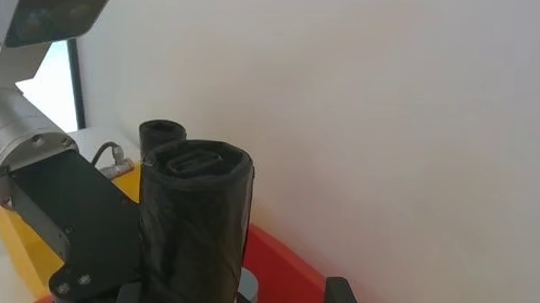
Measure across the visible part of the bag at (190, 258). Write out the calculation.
Actual size ≈ 3.9 cm
Endpoints: (144, 258), (243, 260)
Size in pixels = √((243 - 144)² + (260 - 258)²) = 99 px
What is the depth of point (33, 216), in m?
0.225
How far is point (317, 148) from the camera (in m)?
0.403
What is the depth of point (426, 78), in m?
0.296
